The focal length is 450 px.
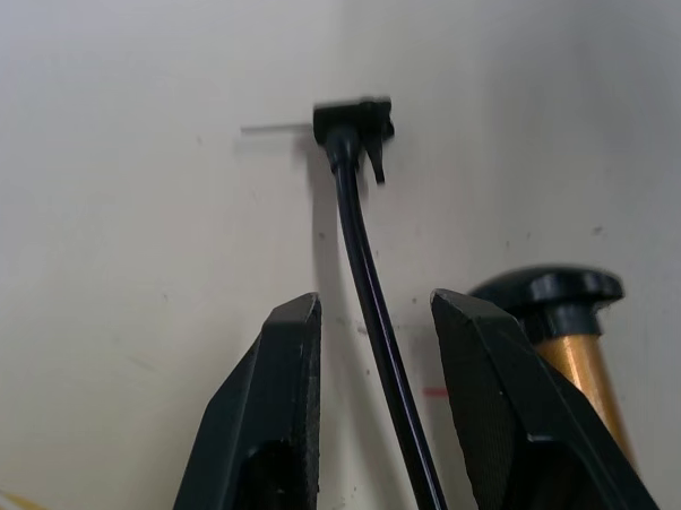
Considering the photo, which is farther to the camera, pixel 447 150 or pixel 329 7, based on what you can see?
pixel 329 7

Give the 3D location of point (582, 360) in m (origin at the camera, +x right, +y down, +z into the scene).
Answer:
(0.062, 0.027, 0.111)

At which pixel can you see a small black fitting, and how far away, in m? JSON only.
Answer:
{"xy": [352, 118], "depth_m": 0.161}

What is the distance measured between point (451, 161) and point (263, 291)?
8.3cm

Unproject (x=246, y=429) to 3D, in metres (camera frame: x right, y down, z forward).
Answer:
(-0.013, 0.024, 0.060)

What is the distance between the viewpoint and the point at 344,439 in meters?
0.13

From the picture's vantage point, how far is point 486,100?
172 mm

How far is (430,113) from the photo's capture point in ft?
0.56

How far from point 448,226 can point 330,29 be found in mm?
111

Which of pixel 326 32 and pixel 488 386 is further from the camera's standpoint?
pixel 326 32

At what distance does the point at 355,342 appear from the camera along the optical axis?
13.8 cm

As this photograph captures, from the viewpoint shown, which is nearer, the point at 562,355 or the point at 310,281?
the point at 562,355

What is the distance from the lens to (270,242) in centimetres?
15.8

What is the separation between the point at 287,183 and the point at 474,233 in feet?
0.23

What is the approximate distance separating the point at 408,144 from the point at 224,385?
0.409ft

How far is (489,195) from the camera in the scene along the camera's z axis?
0.509 ft

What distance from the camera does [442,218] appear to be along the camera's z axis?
15.3cm

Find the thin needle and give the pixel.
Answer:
(276,129)

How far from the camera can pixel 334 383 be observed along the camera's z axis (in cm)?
13.4
